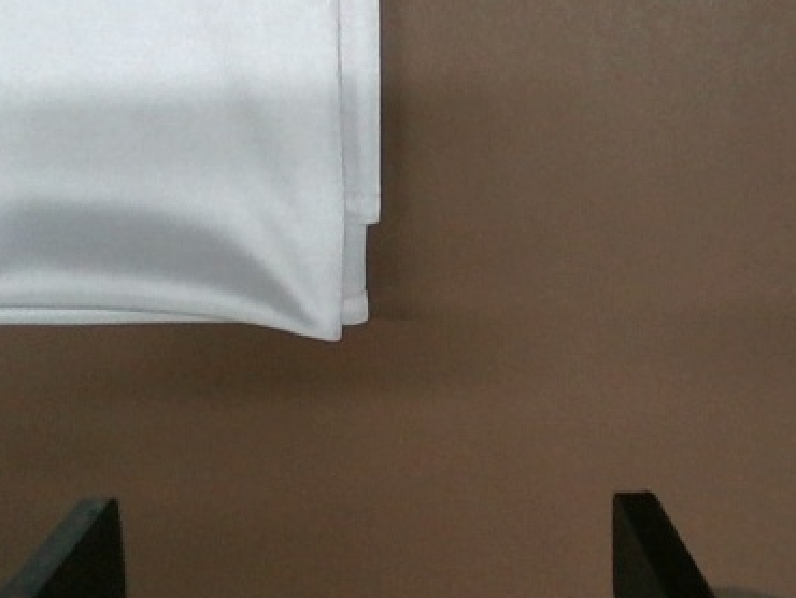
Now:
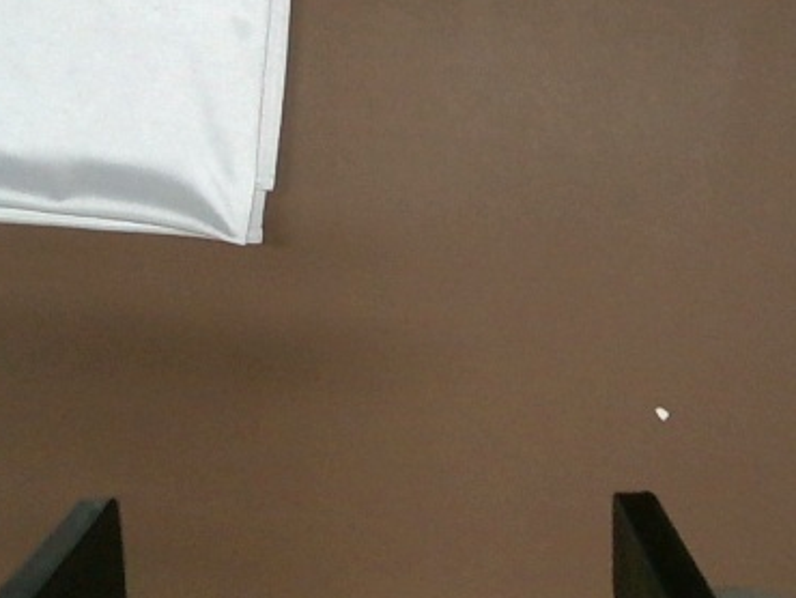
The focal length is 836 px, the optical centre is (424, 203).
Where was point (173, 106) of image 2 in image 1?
[169, 80]
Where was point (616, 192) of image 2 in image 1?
out of view
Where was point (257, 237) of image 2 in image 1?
[356, 311]
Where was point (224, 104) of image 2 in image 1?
[266, 65]
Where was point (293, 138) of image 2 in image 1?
[405, 117]
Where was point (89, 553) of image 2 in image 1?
on the gripper
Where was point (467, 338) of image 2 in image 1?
[763, 454]
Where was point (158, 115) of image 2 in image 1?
[143, 100]
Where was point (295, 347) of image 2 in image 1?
[447, 493]
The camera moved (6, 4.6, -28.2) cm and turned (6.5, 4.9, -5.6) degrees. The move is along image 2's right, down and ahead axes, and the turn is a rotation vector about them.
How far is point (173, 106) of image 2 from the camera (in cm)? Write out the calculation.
In image 1: (169, 80)
Lens distortion: small
Corrected for the turn = (169, 80) rotated by (-6.5, -4.9, 5.6) degrees = (101, 145)
Shift in x = 101 - 173 = -72 px
Pixels from centre = 101 - 424 = -323 px
Depth = (focal length * move right - pixels from centre * move ahead) / shift = (836 * 6 - (-323) * (-28.2)) / (-72) = (5016 - 9108.6) / (-72) = -4092.6 / (-72) = 56.8 cm
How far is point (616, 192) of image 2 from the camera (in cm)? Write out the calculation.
In image 1: out of view, so can't triangulate
Depth ~ 59.3 cm
